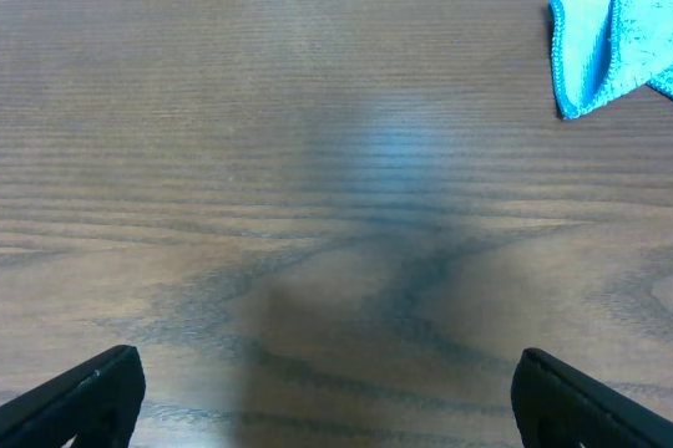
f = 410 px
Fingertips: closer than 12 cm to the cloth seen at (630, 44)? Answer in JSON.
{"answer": false}
